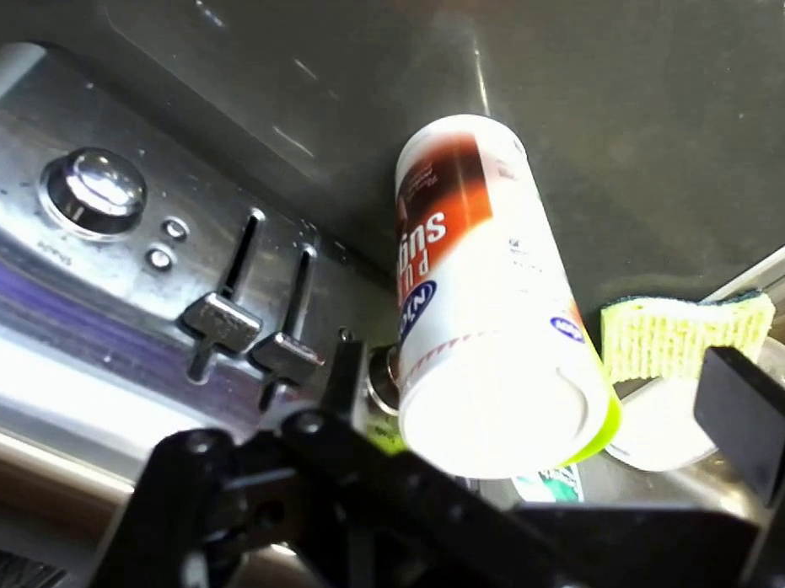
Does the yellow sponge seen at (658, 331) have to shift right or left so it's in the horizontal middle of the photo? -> left
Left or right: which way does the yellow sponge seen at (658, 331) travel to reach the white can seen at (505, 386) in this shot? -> left
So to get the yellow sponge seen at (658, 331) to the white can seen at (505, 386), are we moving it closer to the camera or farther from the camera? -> closer
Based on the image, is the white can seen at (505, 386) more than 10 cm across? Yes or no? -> no
